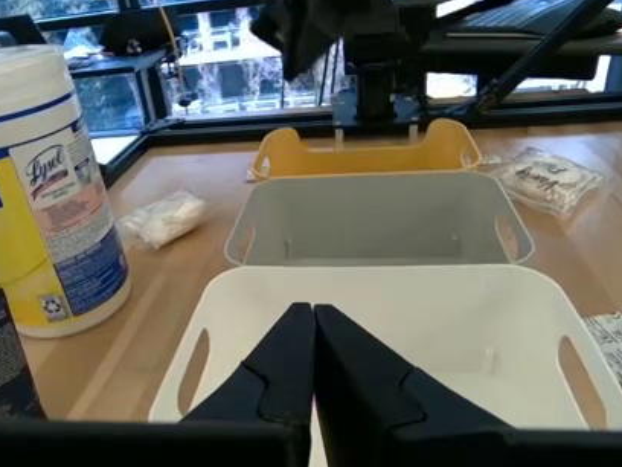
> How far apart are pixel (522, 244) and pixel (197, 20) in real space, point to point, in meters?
3.290 meters
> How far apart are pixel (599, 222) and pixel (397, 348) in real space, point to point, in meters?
0.290 meters
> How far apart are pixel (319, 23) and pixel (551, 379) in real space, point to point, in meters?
0.297 meters
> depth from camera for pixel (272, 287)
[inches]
11.7 inches
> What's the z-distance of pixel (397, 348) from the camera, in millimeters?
313 millimeters
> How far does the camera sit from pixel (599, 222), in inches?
19.2 inches
